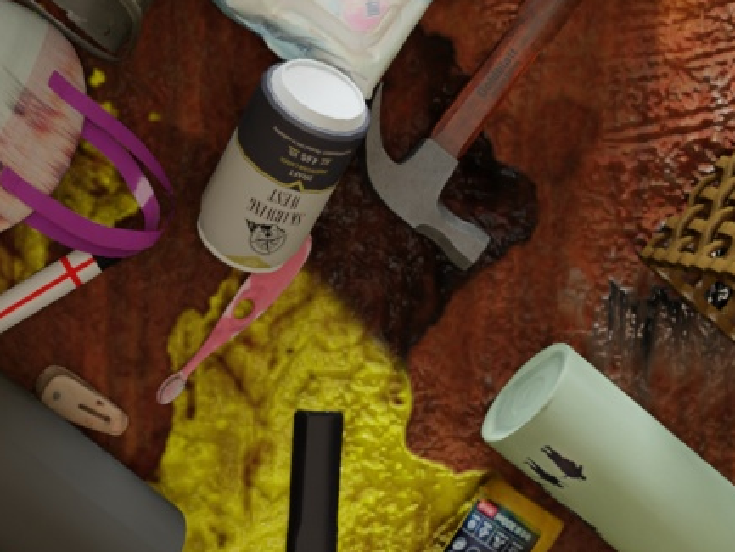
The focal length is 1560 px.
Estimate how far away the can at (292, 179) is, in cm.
87.5
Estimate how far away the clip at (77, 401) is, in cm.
91.1
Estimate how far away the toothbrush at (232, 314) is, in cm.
92.6
